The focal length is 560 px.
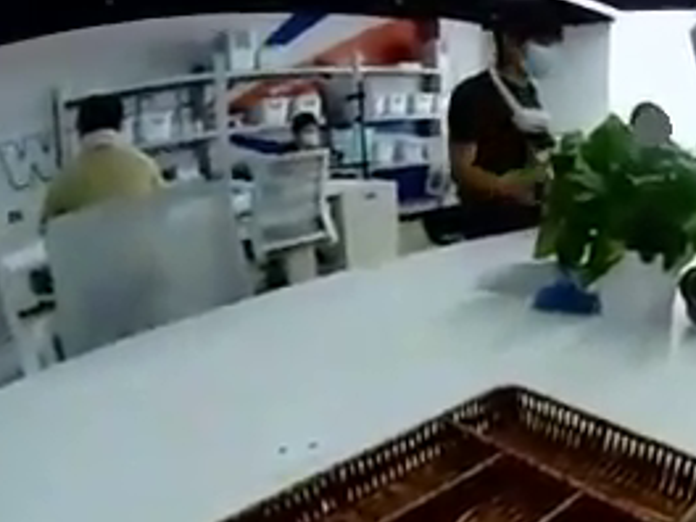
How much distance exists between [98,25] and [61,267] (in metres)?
3.69

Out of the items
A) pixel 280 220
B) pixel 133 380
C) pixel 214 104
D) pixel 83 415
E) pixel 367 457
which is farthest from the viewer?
pixel 214 104

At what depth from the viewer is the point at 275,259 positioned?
10.121 ft

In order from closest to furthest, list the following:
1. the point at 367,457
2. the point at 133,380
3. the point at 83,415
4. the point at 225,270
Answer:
the point at 367,457, the point at 83,415, the point at 133,380, the point at 225,270

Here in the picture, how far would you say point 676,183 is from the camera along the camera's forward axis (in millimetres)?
685

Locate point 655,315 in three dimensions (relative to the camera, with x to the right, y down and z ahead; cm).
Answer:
(48.9, 7.4, 79.3)

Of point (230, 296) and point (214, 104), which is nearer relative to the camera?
point (230, 296)

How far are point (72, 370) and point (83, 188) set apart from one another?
116.4cm

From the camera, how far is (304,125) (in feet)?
13.36

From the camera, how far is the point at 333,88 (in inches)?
161.10

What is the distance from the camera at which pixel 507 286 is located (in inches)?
41.69

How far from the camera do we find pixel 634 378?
0.63 meters

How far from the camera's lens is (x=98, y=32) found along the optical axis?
3.98m

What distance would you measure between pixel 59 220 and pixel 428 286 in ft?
2.69

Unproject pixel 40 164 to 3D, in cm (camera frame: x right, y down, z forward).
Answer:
(-246.2, -86.3, 390.9)

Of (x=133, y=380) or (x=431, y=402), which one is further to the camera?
(x=133, y=380)

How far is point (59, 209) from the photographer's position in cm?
185.0

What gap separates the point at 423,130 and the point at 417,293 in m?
4.59

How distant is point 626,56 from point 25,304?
560.6cm

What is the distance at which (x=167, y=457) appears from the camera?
1.913 ft

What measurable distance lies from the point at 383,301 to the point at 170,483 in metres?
0.57

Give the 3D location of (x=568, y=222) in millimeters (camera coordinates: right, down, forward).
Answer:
(332, -66, 807)

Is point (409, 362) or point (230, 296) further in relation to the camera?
point (230, 296)
